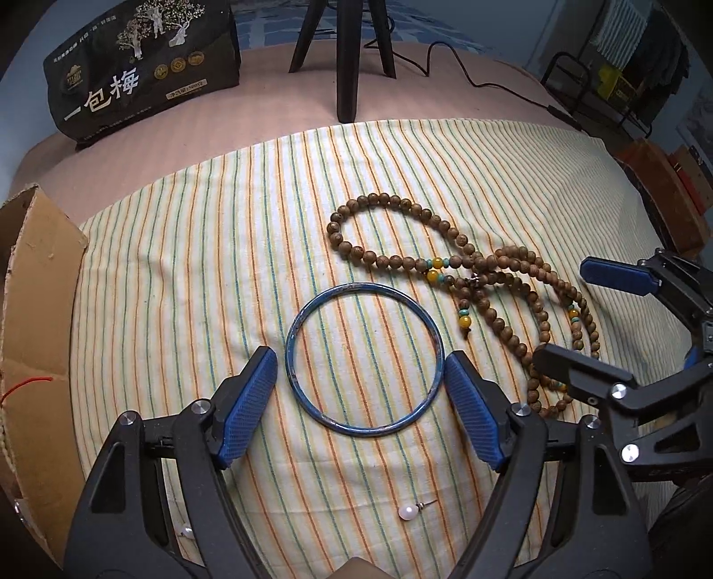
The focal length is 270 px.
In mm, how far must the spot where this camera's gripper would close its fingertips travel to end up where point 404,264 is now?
49

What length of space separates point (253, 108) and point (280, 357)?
0.21 metres

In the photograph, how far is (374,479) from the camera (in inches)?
3.67

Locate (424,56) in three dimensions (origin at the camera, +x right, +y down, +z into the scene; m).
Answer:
(0.096, -0.318, 0.284)

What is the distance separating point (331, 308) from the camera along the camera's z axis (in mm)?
123

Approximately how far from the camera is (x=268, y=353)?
0.10m

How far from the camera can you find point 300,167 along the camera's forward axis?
0.16 metres

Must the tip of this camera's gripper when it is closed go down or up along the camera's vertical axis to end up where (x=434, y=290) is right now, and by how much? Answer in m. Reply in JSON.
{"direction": "up", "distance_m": 0.030}

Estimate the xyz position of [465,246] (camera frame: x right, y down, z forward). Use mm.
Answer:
(58, -19, 139)

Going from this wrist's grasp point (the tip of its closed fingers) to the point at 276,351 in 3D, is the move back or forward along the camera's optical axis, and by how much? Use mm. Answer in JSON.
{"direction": "back", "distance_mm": 18}

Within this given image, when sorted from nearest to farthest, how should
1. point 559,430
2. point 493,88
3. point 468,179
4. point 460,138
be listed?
point 559,430
point 468,179
point 460,138
point 493,88

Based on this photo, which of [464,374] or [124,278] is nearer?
[464,374]

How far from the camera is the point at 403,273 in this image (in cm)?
13.5

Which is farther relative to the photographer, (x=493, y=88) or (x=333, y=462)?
(x=493, y=88)

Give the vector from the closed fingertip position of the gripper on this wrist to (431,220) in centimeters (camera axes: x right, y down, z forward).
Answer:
(4.2, -6.8, 1.7)

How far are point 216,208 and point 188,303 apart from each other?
0.06 meters

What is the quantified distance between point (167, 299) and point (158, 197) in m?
0.08

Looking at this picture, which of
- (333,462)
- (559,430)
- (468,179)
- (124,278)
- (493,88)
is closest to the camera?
(559,430)

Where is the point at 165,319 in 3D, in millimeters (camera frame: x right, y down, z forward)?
(-95, 19, 112)

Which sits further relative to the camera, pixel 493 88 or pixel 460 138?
pixel 493 88

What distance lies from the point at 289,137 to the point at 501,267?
6.19 inches

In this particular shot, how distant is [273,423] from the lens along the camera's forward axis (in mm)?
100

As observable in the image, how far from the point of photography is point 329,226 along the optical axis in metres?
0.14

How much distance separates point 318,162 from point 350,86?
88mm

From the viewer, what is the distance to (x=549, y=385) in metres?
0.11

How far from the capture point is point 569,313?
5.15 inches

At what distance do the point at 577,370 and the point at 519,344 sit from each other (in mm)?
38
